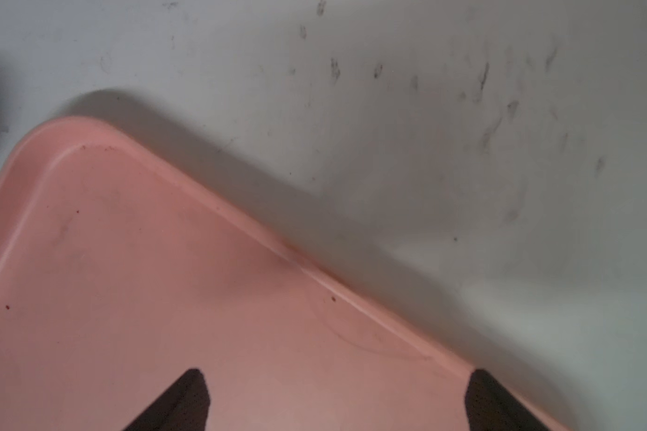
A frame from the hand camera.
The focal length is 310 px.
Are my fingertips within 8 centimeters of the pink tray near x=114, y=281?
no
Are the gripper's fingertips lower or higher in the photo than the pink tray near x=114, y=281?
lower
